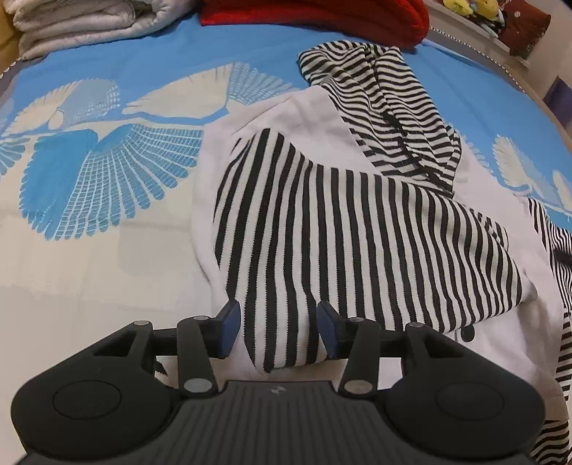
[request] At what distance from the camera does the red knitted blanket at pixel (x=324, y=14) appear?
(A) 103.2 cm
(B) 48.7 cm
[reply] (B) 48.7 cm
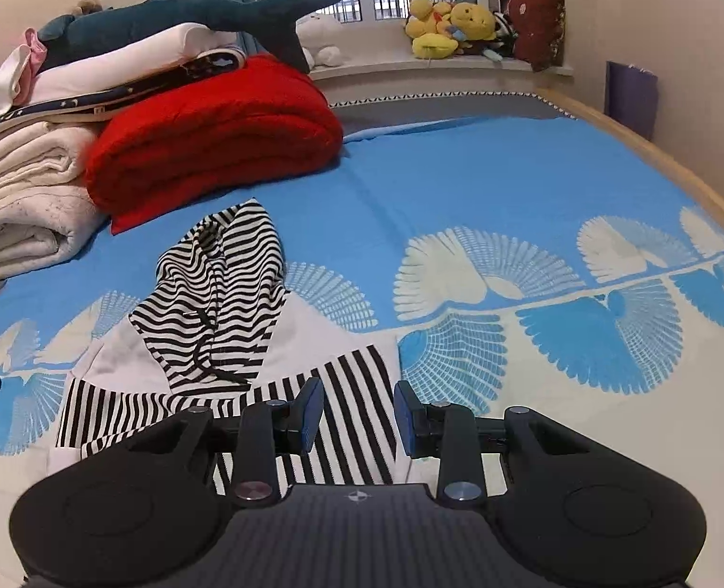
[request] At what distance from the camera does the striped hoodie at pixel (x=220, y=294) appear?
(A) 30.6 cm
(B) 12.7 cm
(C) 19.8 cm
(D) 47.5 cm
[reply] (D) 47.5 cm
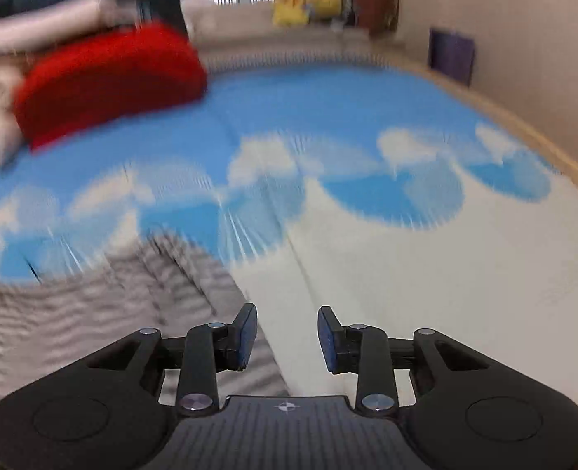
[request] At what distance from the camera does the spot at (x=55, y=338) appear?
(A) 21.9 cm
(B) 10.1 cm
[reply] (A) 21.9 cm
